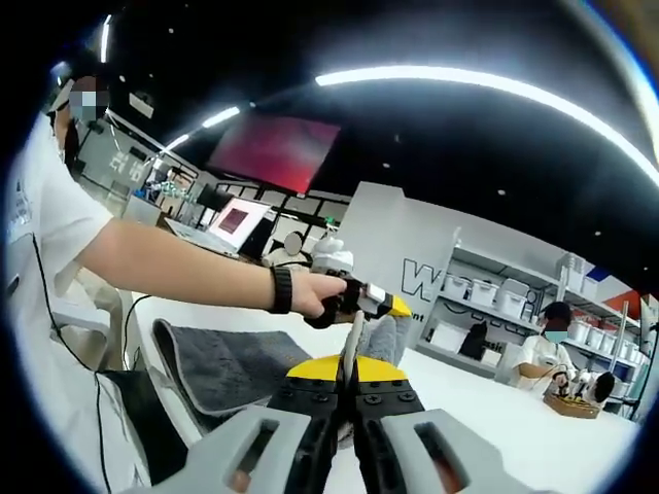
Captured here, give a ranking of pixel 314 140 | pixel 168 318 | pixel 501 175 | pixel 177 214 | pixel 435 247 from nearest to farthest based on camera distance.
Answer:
pixel 168 318
pixel 314 140
pixel 501 175
pixel 435 247
pixel 177 214

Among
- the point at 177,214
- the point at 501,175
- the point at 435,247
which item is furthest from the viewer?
the point at 177,214

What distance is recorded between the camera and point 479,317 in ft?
7.564

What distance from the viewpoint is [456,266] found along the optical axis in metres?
2.537

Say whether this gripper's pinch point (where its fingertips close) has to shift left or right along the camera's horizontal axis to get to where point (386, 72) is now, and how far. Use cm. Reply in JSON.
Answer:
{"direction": "right", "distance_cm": 35.1}

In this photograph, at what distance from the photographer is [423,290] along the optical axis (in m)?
2.726

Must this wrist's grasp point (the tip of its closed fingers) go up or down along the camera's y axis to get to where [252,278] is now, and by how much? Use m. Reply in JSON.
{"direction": "up", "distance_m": 0.029}

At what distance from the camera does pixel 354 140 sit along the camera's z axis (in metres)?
2.809

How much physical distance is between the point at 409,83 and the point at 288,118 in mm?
1565

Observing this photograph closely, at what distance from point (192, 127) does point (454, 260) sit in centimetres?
588.5

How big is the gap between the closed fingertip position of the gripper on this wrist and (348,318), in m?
0.233

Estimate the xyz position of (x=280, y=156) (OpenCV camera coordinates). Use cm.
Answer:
(-24.4, -40.4, 78.6)

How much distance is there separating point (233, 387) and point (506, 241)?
3.300 meters

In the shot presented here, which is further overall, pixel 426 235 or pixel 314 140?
pixel 426 235

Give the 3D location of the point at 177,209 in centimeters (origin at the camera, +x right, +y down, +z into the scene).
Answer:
(-387.7, -113.4, 399.2)

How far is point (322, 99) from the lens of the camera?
86.82 inches

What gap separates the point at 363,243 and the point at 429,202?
120.1cm

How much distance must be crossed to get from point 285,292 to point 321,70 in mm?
2543

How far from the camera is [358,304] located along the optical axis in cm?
33.7

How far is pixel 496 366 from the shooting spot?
5.789 ft

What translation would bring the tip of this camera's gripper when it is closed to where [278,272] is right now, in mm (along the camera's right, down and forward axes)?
(-96, -35, 159)

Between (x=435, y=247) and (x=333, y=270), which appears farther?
(x=435, y=247)

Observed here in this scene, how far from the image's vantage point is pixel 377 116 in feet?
7.196

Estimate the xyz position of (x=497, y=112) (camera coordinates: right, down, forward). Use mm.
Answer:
(1436, -1329, 1265)

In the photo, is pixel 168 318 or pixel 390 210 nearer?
pixel 168 318

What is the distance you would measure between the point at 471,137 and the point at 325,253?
7.677 feet

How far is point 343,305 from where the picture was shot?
1.147 feet
